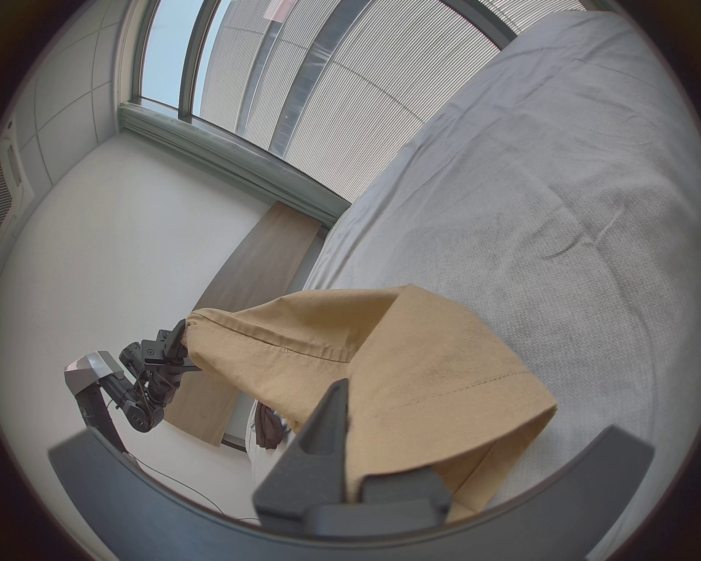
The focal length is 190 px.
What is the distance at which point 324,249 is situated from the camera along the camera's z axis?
1.176 meters

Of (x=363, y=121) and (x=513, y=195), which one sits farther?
(x=363, y=121)

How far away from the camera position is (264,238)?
1150 millimetres

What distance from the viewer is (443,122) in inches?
18.51

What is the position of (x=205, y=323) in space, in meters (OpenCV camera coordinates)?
(-0.195, 0.057, 0.214)

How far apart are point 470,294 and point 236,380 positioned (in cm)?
24.8

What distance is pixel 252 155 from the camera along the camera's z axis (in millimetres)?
1042

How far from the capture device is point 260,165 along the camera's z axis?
1.077 meters

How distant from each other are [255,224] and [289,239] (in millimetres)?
295

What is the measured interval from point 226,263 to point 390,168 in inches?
39.38

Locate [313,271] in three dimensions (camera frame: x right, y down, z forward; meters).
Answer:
(-0.216, -0.053, 1.108)

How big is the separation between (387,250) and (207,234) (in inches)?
47.55

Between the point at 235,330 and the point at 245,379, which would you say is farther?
the point at 235,330

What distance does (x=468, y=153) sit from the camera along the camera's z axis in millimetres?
265

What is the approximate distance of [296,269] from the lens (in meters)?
1.161

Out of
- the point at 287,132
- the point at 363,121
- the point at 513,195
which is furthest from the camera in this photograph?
the point at 287,132

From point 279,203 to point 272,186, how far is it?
149mm

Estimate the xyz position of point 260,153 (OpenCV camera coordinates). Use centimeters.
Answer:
(-63.6, -90.1, 110.7)

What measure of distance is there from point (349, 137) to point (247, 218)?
0.881 meters

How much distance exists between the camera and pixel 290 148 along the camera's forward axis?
1.106 meters

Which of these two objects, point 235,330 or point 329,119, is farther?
point 329,119

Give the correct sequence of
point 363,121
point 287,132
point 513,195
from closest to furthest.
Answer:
point 513,195, point 363,121, point 287,132

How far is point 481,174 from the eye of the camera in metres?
0.216
